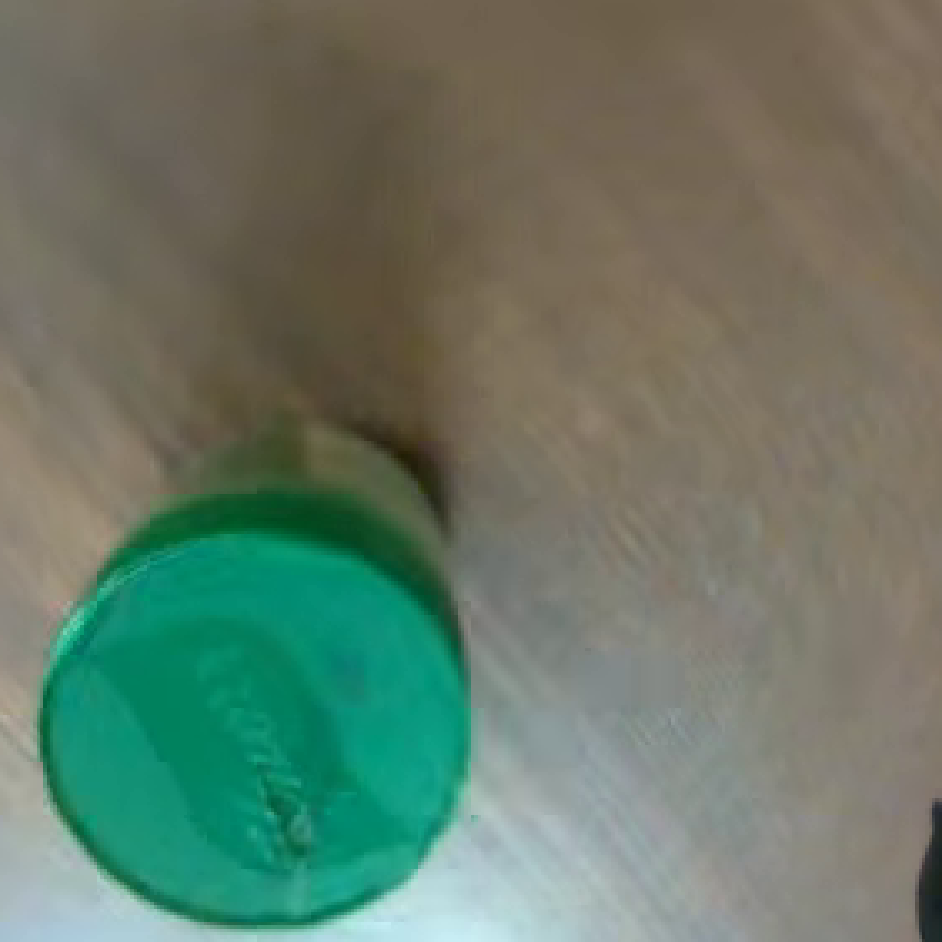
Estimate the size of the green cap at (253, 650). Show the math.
Actual span ≈ 6.5 cm
Edges: (253, 489), (253, 923)
Span in the image = 923 - 489 = 434 px
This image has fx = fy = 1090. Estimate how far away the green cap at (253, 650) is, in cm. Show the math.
Distance from the camera = focal length · actual span / span in the image = 1090 · 6.5 / 434 = 16.3 cm
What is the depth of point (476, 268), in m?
0.230
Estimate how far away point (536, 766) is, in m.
0.254
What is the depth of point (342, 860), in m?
0.160
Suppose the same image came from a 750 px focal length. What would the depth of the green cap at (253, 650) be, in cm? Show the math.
Distance from the camera = focal length · actual span / span in the image = 750 · 6.5 / 434 = 11.2 cm
